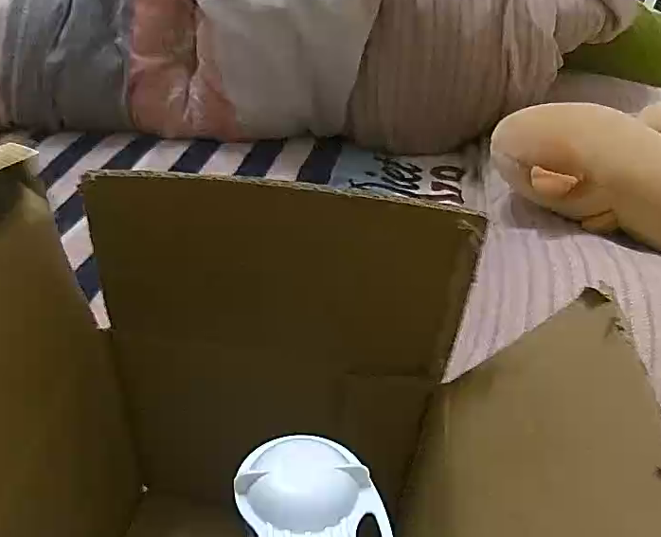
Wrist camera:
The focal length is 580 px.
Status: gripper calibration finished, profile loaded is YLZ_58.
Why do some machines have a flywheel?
A flywheel stores rotational energy and helps keep the machine's speed steady.

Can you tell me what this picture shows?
An open cardboard box with a white plastic object inside sits in front of a bed with rumpled bedding, a striped cloth and a peach-coloured soft toy.

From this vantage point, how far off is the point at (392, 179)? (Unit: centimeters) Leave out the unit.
61.9

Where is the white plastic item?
Inside the cardboard box

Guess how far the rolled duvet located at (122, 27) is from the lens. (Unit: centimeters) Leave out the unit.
56.6

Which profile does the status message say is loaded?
The loaded profile is YLZ_58.

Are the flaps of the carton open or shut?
Open

